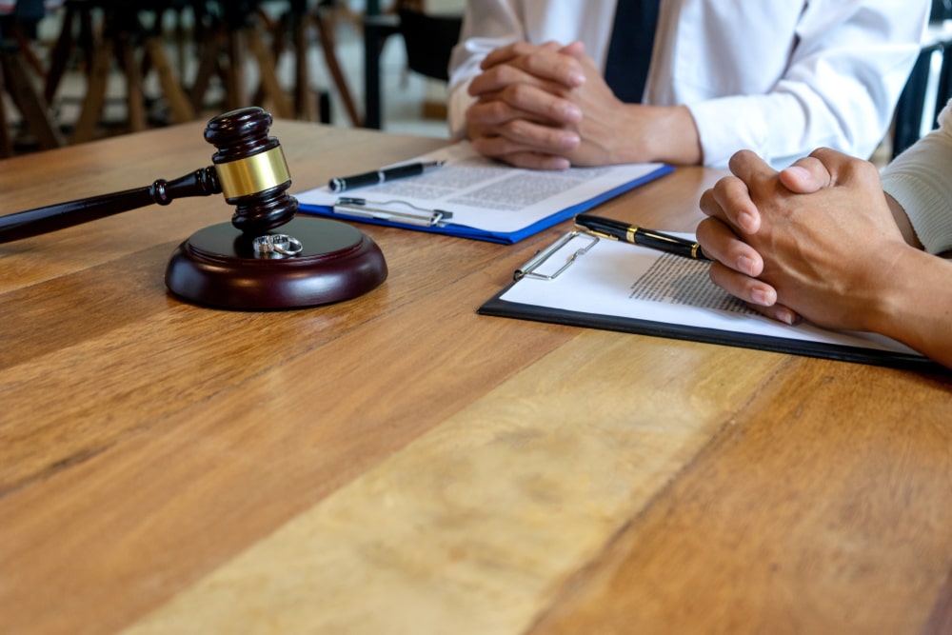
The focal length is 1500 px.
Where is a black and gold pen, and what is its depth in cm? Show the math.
Position in the image: (640, 236)
Endpoints: (575, 218), (707, 258)
Span in pixels = √((707 - 575)² + (258 - 218)²) = 138 px
Actual span ≈ 7.2 cm
Distance = focal length × actual span / span in pixels = 1500 × 7.2 / 138 = 78.3 cm
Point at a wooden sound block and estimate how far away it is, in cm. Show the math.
Position in the image: (274, 274)
Endpoints: (166, 272), (385, 263)
Span in pixels = √((385 - 166)² + (272 - 263)²) = 219 px
Actual span ≈ 10.5 cm
Distance = focal length × actual span / span in pixels = 1500 × 10.5 / 219 = 71.9 cm
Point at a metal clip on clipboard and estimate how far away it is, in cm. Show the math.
Position in the image: (390, 213)
Endpoints: (334, 204), (451, 217)
Span in pixels = √((451 - 334)² + (217 - 204)²) = 118 px
Actual span ≈ 6.8 cm
Distance = focal length × actual span / span in pixels = 1500 × 6.8 / 118 = 86.4 cm
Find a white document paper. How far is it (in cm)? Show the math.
Position in the image: (660, 293)
Endpoints: (537, 267), (917, 353)
Span in pixels = √((917 - 537)² + (353 - 267)²) = 390 px
Actual span ≈ 19.0 cm
Distance = focal length × actual span / span in pixels = 1500 × 19.0 / 390 = 73.1 cm
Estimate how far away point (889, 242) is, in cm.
69.4
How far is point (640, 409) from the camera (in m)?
0.616
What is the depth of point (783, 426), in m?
0.608
